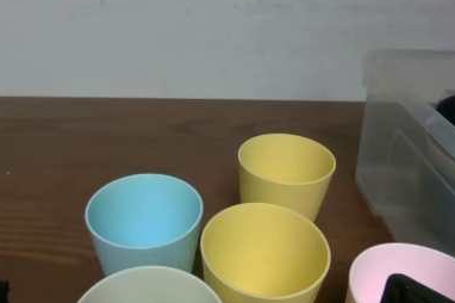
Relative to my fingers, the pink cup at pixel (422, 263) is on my right.
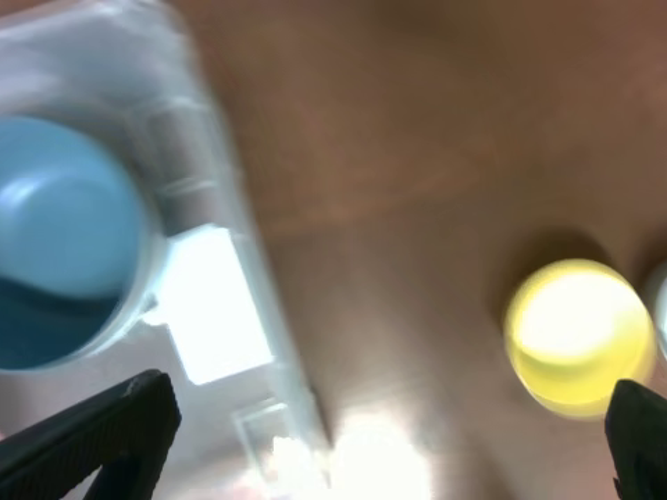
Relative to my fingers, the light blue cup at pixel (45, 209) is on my left.
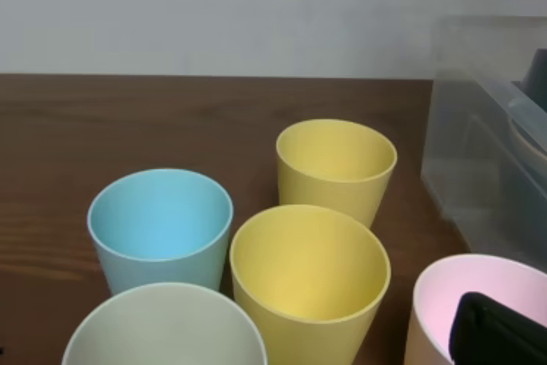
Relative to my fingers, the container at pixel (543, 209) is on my right.
